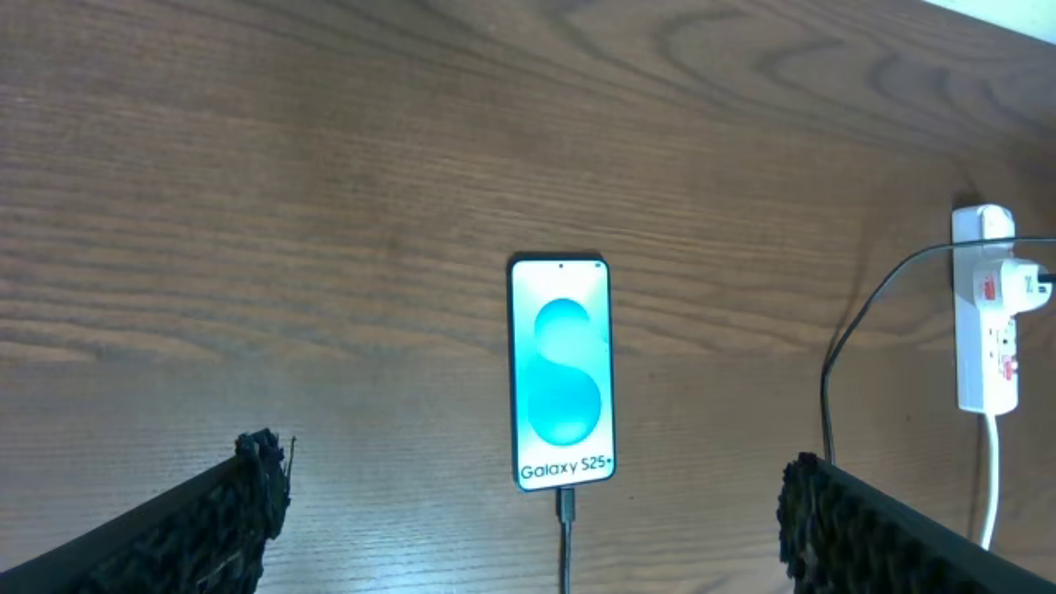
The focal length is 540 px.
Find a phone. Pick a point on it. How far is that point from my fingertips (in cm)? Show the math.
Where the fingertips would meet: pixel (526, 487), depth: about 9.5 cm
Phone: pixel (563, 414), depth: about 37.1 cm
Forward = object depth - fingertip depth = 37.1 - 9.5 = 27.6 cm
Right of the fingertips: about 2.3 cm
Down from the fingertips: about 4.7 cm
Distance = sqrt(forward^2 + right^2 + down^2) = sqrt(27.6^2 + 2.3^2 + 4.7^2) = 28.1 cm
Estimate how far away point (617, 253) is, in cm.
40.0
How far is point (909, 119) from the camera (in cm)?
52.4
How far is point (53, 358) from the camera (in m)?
0.278
